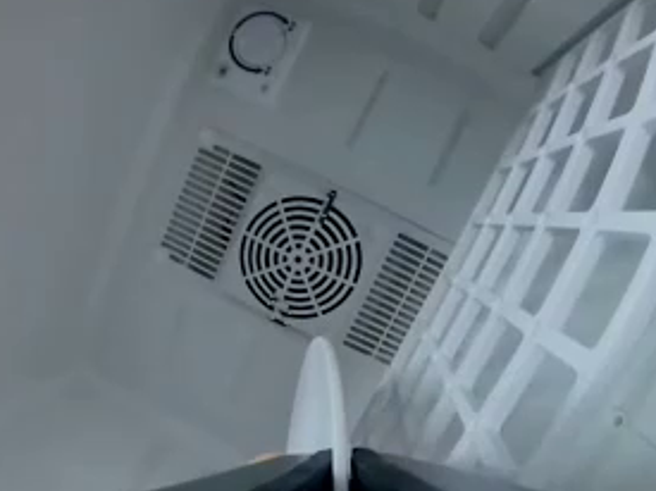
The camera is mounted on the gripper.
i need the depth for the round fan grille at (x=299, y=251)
229 mm
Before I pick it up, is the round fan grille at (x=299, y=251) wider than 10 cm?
Nope
